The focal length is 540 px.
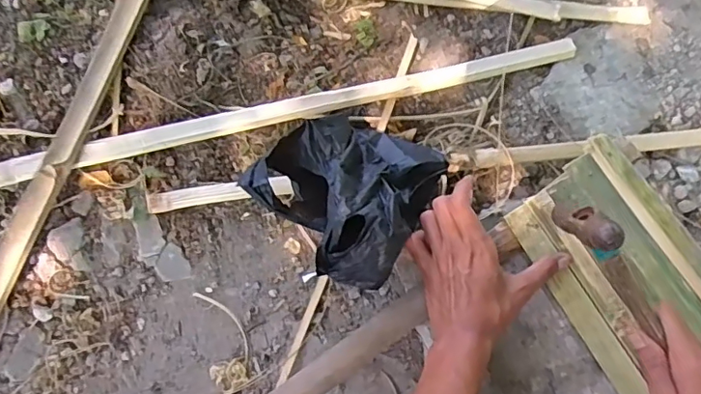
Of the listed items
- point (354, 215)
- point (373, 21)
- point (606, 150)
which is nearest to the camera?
point (354, 215)

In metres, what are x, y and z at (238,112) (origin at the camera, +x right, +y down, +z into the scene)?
(-0.137, -0.103, 0.653)

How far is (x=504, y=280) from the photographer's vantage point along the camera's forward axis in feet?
1.709

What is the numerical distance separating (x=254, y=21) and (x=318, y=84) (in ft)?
0.383

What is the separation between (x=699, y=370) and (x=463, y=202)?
23.4cm

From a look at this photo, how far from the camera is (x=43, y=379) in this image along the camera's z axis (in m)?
0.597

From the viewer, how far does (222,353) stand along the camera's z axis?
61.8cm

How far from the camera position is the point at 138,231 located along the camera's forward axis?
0.645 metres

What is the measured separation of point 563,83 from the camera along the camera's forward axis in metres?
0.691

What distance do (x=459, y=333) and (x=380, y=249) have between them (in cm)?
10.4

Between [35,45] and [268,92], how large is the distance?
296mm

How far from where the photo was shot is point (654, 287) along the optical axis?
549mm

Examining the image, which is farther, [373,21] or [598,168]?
[373,21]

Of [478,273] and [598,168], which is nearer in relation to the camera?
[478,273]

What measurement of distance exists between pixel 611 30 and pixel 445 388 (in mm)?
545

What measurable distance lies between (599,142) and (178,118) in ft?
1.616

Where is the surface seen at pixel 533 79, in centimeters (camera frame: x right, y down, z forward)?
(23.9, -15.3, 70.4)

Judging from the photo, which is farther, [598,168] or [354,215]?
[598,168]

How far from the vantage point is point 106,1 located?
0.690m

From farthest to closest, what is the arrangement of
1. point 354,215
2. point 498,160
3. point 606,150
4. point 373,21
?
point 373,21
point 498,160
point 606,150
point 354,215

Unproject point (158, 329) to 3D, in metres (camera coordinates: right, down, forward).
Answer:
(-0.223, 0.155, 0.627)

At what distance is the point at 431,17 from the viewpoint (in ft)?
2.417

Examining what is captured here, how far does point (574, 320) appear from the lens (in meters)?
0.547
